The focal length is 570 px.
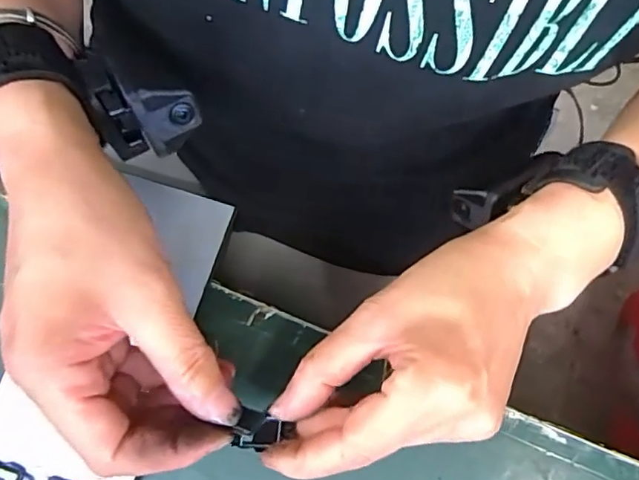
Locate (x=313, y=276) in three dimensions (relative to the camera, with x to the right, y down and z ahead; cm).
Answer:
(-0.4, 2.8, 43.1)

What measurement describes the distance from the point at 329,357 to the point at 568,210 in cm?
12.1

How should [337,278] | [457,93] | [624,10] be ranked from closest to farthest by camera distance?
[624,10]
[457,93]
[337,278]

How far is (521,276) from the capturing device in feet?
0.749

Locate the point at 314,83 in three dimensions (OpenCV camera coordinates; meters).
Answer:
(-0.002, -0.075, 0.284)

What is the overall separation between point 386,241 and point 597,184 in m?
0.217

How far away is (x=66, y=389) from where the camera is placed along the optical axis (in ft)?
0.642

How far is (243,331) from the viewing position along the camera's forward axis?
0.291 metres

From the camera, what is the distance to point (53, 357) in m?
0.195

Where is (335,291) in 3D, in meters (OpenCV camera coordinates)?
(0.013, 0.041, 0.433)

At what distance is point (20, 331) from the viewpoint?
19.9cm

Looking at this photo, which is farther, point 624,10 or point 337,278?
point 337,278

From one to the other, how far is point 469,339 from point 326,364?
0.194 feet

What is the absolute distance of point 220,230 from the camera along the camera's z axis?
29.6 centimetres

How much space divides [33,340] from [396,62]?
0.599ft

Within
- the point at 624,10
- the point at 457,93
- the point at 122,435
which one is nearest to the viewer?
the point at 122,435

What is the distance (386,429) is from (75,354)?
113 millimetres

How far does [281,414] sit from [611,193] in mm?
172

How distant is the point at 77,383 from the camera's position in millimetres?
199

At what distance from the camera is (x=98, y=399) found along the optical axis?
0.202 m

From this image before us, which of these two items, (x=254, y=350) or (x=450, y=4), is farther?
(x=254, y=350)

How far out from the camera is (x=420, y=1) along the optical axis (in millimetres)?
225

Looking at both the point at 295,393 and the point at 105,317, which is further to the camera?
the point at 295,393
